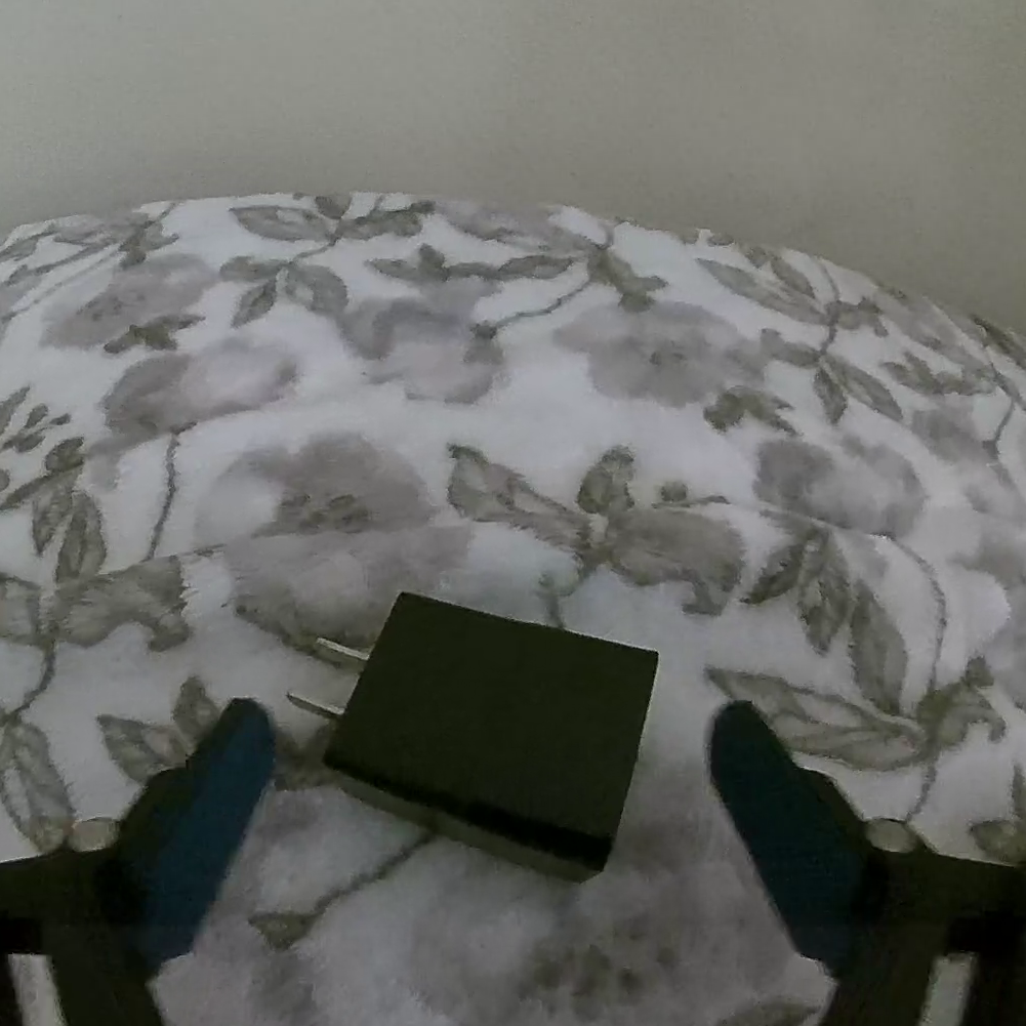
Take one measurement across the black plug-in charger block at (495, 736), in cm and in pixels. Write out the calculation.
Real span ~ 5.1 cm
Edges: (348, 700), (633, 771)
Span in pixels = sqrt((633 - 348)**2 + (771 - 700)**2) = 294 px
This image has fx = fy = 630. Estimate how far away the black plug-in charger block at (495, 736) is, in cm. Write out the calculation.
Depth = focal length * real span / span in pixels = 630 * 5.1 / 294 = 10.9 cm
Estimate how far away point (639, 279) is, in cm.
23.5
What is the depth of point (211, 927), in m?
0.10
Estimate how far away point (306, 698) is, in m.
0.13
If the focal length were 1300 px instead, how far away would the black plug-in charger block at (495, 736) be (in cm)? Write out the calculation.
Depth = focal length * real span / span in pixels = 1300 * 5.1 / 294 = 22.6 cm
